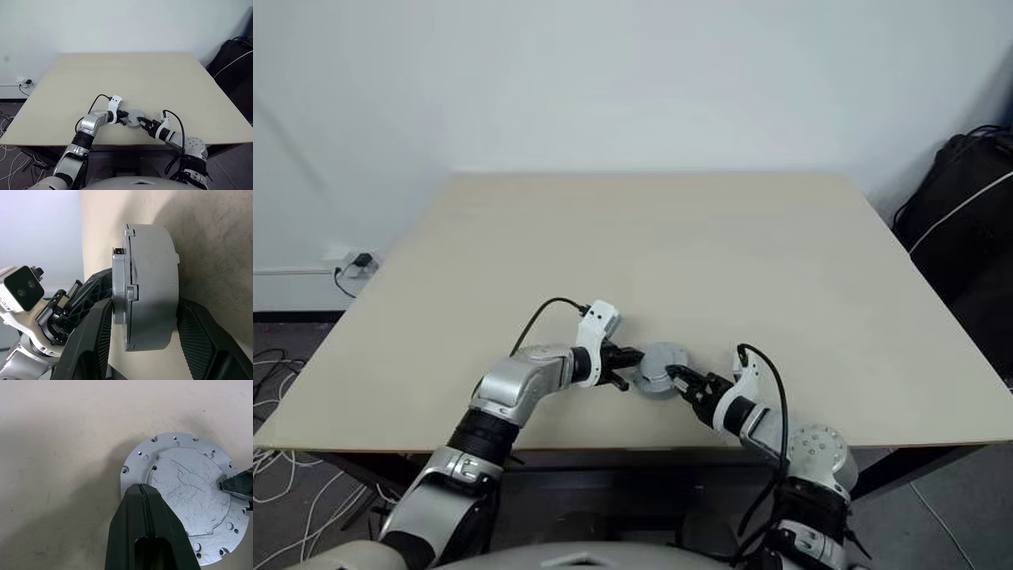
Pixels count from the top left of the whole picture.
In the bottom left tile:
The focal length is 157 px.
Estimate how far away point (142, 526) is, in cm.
6.0
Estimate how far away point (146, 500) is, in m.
0.072
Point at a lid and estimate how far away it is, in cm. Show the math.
Location: (186, 495)
Edges: (137, 445), (244, 535)
Size in pixels = sqrt((244 - 137)**2 + (535 - 445)**2) = 140 px
Actual size ~ 9.6 cm
Distance = focal length * actual size / size in pixels = 157 * 9.6 / 140 = 10.8 cm
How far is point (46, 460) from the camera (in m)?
0.118
